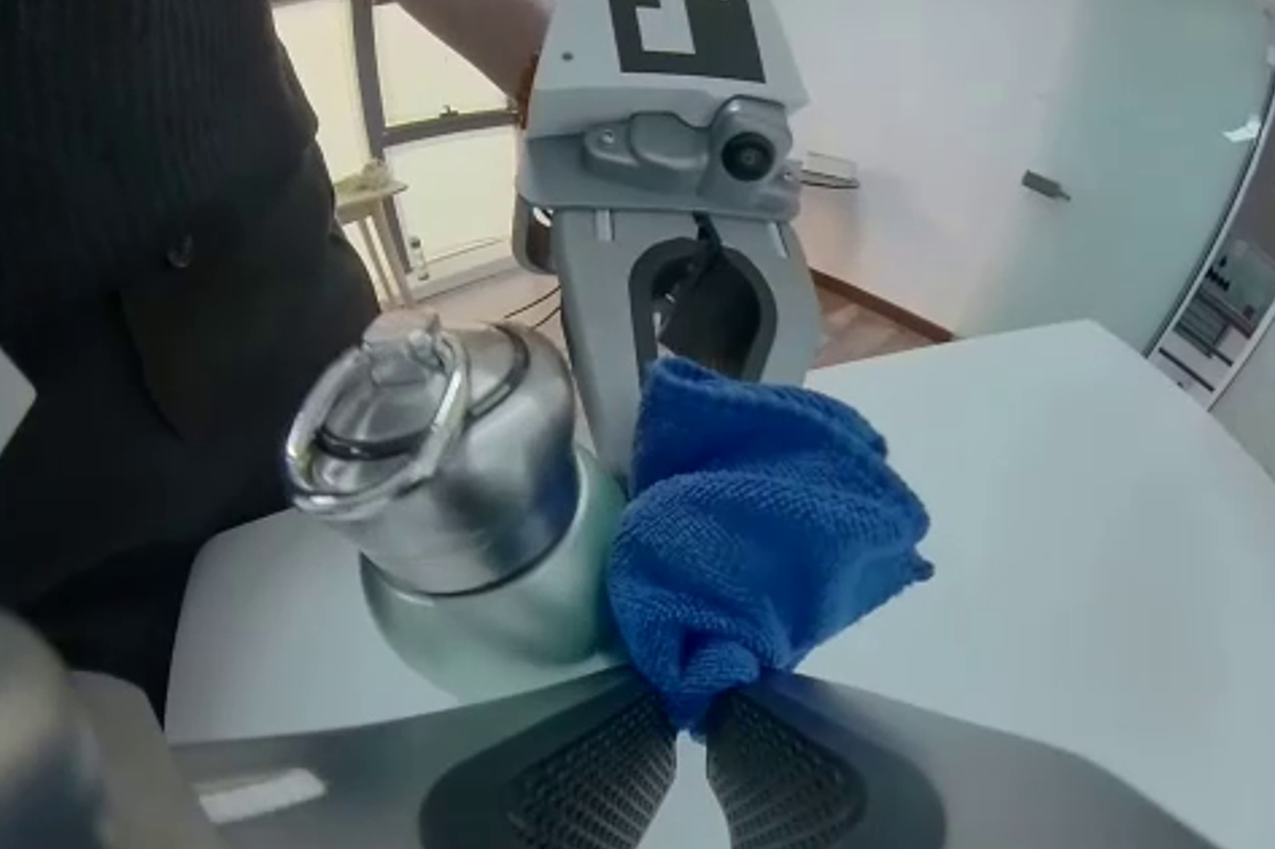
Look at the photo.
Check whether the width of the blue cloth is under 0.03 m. no
